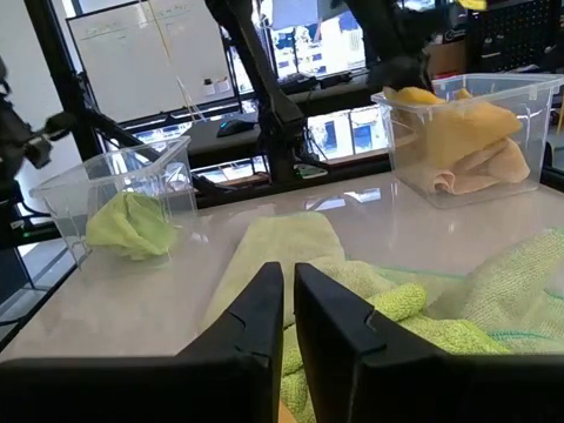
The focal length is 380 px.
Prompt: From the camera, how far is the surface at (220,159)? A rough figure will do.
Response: Depth: 106 cm.

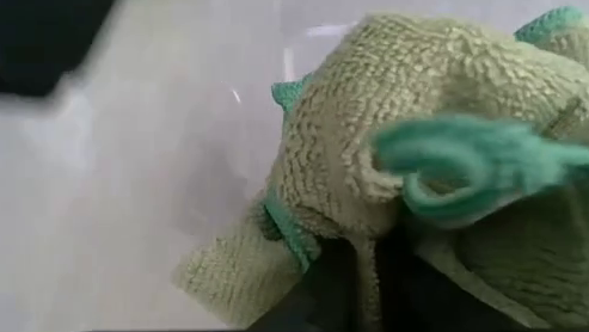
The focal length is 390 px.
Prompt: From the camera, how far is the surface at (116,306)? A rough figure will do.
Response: Depth: 13 cm.

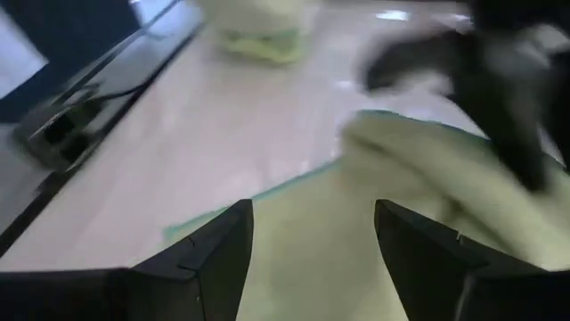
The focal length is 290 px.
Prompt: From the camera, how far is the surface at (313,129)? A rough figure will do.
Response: Depth: 29 cm.

